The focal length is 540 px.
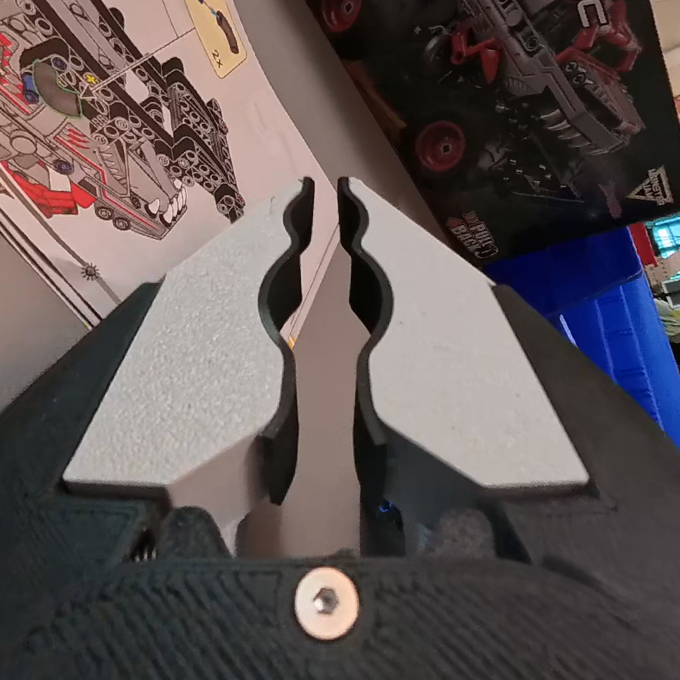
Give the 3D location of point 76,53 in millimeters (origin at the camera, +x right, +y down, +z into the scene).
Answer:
(-62, -68, 113)

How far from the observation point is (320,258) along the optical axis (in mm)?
206

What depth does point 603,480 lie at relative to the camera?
2.76 inches

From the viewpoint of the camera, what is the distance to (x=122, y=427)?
0.073 m

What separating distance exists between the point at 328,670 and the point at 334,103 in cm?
24.1

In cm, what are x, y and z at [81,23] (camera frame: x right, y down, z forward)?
(-6.2, -7.6, 11.3)

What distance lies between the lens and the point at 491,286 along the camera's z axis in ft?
0.318

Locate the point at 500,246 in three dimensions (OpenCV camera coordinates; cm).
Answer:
(10.5, -6.5, 34.9)

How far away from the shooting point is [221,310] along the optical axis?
0.291 ft

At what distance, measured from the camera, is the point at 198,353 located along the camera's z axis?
0.269 ft

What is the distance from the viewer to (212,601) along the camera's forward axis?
56 mm

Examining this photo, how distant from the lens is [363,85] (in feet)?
0.887

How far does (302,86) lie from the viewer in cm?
22.0
